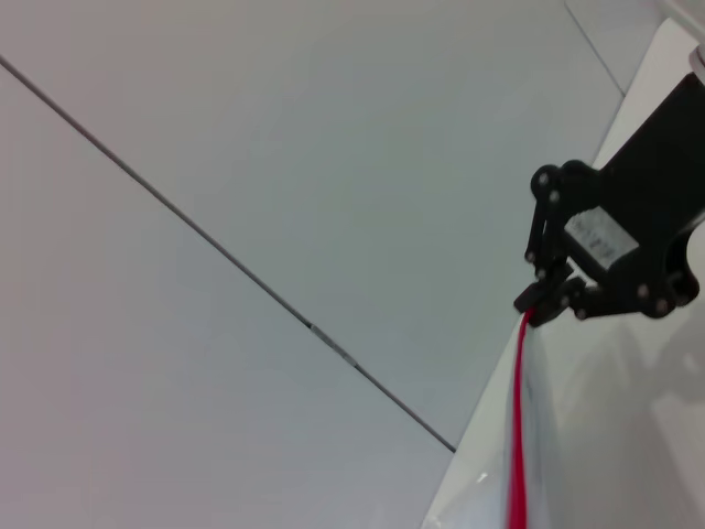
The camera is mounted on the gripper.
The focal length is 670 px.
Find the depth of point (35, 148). 0.35 metres
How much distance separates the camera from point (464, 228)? 0.52 metres
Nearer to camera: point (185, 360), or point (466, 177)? point (185, 360)
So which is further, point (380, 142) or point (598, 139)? point (598, 139)
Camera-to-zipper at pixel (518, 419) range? 0.48 metres
